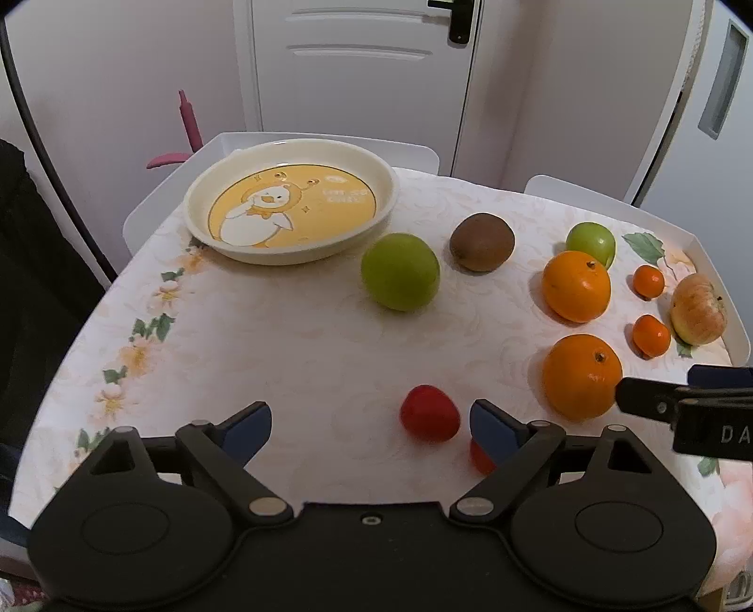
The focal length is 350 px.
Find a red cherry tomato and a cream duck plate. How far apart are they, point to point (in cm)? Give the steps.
Red cherry tomato: at (429, 414), depth ≈ 18.5 cm
Cream duck plate: at (291, 207), depth ≈ 31.7 cm
Difference across the image ≈ 19.4 cm
Depth difference = 31.7 - 18.5 = 13.2 cm
Total distance = √(difference across the image² + depth difference²) = √(19.4² + 13.2²) = 23.5 cm
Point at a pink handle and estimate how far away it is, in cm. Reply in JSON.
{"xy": [188, 123], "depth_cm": 43.5}
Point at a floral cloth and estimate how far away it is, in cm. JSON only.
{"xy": [283, 358], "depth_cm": 22.7}
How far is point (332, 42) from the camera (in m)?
0.878
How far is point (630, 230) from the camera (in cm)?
34.0
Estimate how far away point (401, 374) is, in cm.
22.4
